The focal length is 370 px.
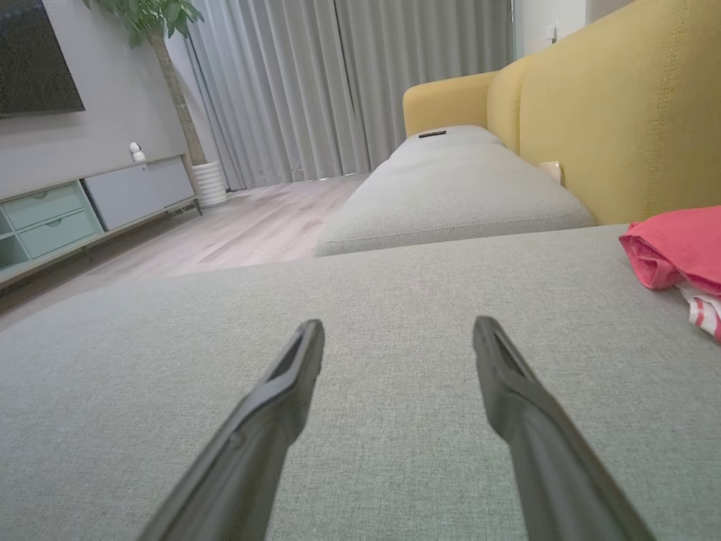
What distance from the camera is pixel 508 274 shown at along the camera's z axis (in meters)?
0.351

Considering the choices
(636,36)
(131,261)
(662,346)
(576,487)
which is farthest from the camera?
(131,261)

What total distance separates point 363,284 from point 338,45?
3.753m

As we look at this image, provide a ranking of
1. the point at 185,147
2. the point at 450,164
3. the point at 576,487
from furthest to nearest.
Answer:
the point at 185,147, the point at 450,164, the point at 576,487

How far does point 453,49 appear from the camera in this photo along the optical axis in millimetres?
3350

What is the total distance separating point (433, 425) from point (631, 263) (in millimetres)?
261

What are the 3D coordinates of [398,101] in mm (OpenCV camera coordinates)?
(366, -1598, 3613)

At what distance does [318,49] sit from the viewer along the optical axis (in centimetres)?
356.5

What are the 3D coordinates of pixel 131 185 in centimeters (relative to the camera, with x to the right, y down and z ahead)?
(-147.4, -54.0, 253.6)

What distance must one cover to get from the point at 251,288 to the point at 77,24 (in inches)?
129.72

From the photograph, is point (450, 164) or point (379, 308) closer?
point (379, 308)

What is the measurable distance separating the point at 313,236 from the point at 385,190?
1.171 metres

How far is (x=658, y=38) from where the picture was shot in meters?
0.495

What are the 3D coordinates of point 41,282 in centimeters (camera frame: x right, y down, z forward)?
(-178.2, 7.2, 217.0)

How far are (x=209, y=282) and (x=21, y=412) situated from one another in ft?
0.776

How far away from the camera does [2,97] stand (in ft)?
6.864

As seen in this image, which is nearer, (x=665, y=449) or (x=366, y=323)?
(x=665, y=449)

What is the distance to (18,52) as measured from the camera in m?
2.186

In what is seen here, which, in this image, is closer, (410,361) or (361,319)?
(410,361)

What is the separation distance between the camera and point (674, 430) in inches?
6.76

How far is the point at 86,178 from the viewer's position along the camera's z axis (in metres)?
2.230

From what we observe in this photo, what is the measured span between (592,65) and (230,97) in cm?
385.4

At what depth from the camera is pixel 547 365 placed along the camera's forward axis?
0.229 m
